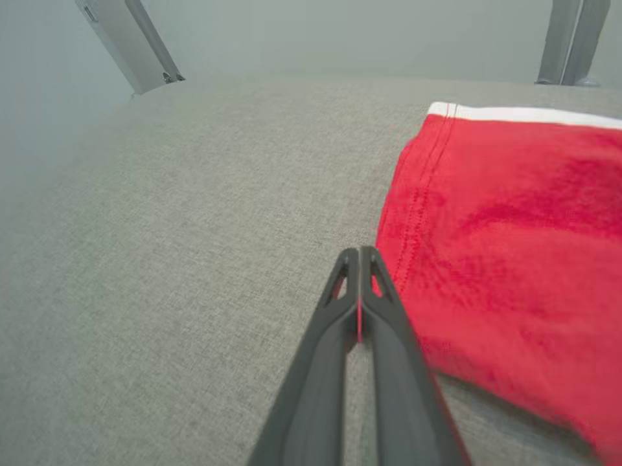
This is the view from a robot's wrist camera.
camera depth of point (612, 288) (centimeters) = 10
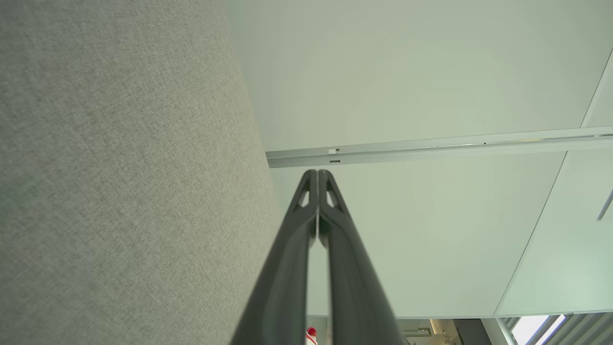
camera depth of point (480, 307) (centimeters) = 104
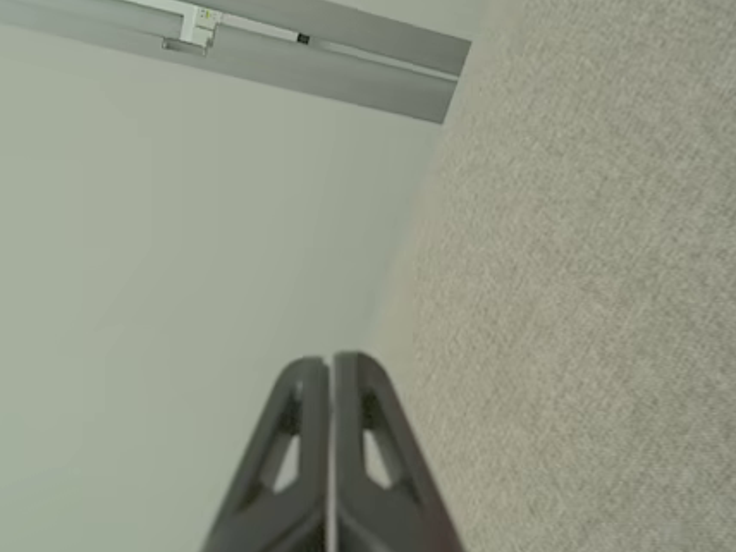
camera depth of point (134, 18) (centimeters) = 67
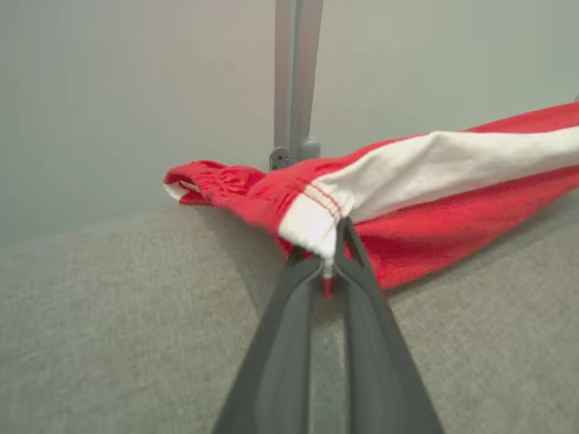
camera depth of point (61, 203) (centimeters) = 43
